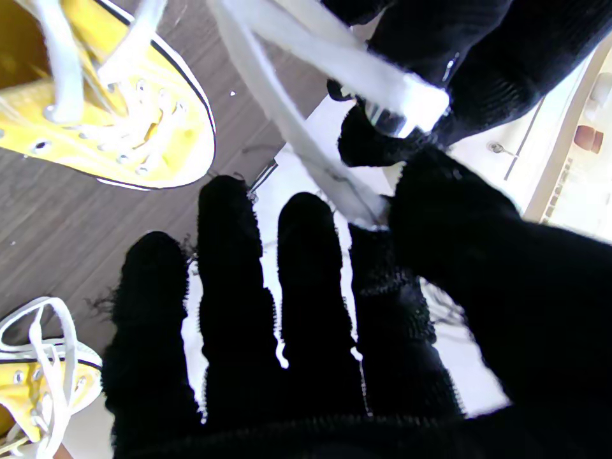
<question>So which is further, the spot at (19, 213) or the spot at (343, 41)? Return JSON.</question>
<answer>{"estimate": "spot at (19, 213)"}</answer>
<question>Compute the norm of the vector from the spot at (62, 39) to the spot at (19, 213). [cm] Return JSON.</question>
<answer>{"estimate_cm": 15.4}</answer>
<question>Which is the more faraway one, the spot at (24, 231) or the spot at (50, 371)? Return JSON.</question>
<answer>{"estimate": "spot at (50, 371)"}</answer>
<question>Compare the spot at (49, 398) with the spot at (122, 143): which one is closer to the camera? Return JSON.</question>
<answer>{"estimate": "spot at (122, 143)"}</answer>
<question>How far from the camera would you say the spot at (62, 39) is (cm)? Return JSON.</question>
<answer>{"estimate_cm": 9.8}</answer>
